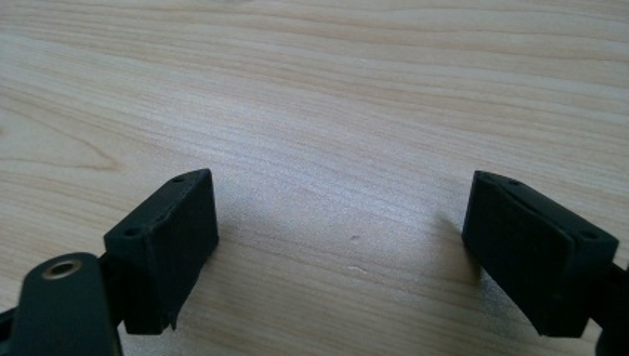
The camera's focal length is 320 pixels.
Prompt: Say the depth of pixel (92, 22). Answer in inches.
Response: 5.9 inches.

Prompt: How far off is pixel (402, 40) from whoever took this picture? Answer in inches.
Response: 5.7 inches.

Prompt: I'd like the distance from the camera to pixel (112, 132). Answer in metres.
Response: 0.122 metres.

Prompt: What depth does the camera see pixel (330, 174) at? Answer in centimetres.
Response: 11.4 centimetres.

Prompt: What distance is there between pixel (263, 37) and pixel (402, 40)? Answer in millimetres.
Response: 63 millimetres.

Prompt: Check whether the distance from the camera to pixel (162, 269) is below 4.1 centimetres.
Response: Nope.

